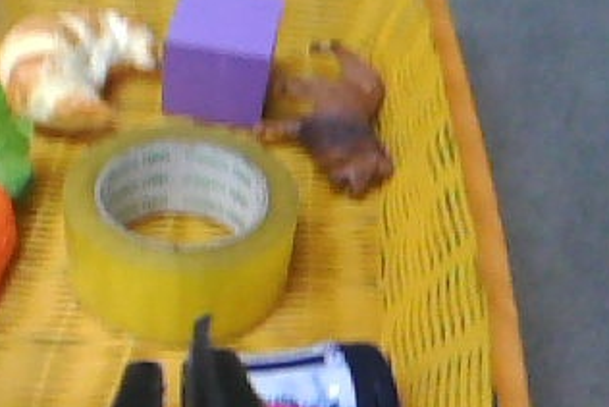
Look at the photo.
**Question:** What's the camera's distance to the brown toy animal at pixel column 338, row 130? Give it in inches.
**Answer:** 19.8 inches.

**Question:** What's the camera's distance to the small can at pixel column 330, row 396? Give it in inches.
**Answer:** 13.9 inches.

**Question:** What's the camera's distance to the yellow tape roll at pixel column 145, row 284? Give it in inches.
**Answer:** 16.0 inches.

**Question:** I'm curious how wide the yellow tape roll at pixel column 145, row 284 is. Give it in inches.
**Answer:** 4.0 inches.

